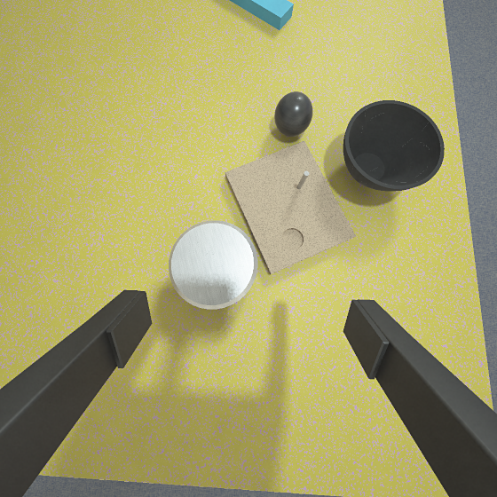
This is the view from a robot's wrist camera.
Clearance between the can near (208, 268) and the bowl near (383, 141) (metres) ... 0.12
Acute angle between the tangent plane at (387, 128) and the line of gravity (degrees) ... 32
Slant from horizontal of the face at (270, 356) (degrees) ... 0
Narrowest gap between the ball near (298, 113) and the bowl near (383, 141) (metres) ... 0.04
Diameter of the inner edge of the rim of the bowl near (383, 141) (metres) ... 0.09
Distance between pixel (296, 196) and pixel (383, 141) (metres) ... 0.12
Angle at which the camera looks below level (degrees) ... 81
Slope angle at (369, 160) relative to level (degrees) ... 0
